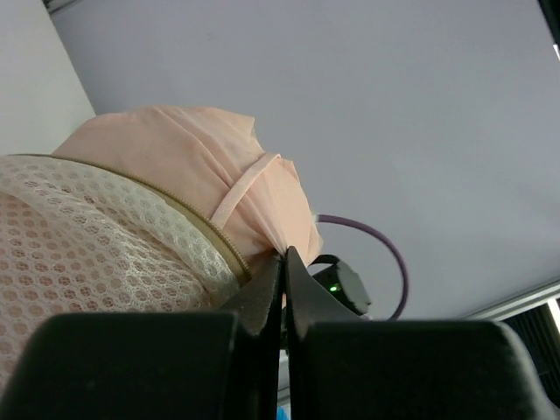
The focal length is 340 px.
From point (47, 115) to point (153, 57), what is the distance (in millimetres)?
290

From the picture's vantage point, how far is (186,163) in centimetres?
14.0

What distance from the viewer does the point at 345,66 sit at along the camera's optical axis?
738 mm

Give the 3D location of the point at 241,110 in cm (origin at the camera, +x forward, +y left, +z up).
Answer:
(75.1, 9.6, 22.1)

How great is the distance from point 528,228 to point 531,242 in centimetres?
3.3

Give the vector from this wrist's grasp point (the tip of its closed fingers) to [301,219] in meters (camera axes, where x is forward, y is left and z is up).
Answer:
(0.013, -0.009, 0.015)

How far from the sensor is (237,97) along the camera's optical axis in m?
0.749

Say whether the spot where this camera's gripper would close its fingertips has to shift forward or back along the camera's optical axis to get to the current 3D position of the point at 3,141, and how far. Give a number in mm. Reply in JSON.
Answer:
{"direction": "forward", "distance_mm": 290}

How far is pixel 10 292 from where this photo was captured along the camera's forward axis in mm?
108

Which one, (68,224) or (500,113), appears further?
(500,113)

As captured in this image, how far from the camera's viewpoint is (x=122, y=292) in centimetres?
11.0

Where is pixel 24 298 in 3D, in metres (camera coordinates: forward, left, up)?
(0.107, 0.083, -0.028)

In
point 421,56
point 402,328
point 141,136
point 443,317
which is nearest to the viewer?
point 402,328

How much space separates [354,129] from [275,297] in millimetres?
706

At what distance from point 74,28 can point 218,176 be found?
2.773ft

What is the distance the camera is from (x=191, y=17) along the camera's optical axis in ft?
2.419

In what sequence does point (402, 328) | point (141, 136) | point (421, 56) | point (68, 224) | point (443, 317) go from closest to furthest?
point (402, 328) < point (68, 224) < point (141, 136) < point (421, 56) < point (443, 317)

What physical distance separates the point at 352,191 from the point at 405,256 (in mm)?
192

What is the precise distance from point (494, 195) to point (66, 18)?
3.360 feet

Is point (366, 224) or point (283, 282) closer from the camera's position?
point (283, 282)

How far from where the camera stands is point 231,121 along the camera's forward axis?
156 mm

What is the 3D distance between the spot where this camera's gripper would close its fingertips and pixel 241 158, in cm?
4.5

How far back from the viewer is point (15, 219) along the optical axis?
4.51 inches

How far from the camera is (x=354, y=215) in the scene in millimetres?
771

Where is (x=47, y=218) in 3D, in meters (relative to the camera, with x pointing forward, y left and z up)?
(0.112, 0.078, -0.002)

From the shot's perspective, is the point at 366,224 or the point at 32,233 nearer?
the point at 32,233

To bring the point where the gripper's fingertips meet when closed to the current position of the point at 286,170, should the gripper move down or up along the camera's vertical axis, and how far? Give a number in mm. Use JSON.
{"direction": "up", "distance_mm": 38}
